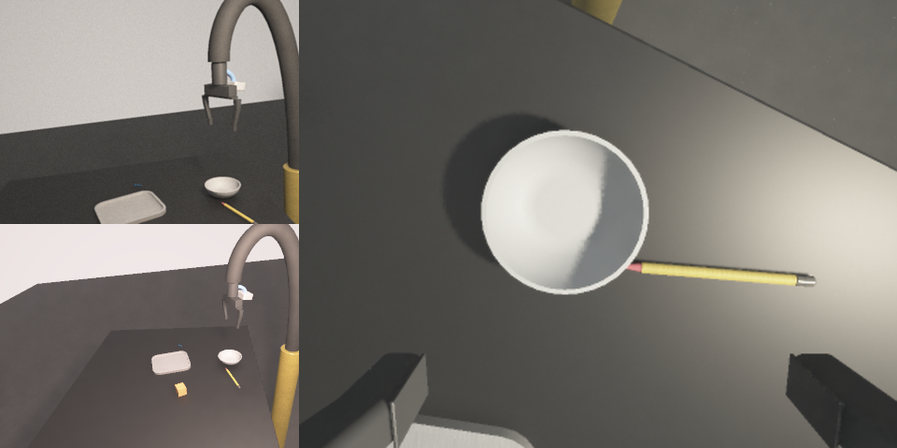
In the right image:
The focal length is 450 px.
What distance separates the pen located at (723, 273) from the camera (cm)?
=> 31.8 cm
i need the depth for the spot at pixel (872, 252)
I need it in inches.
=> 13.0 in
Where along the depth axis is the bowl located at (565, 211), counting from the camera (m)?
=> 0.305 m
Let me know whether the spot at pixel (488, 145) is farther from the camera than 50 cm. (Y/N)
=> N
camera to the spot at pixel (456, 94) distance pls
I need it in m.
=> 0.288 m
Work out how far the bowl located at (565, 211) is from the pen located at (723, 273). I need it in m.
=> 0.118 m
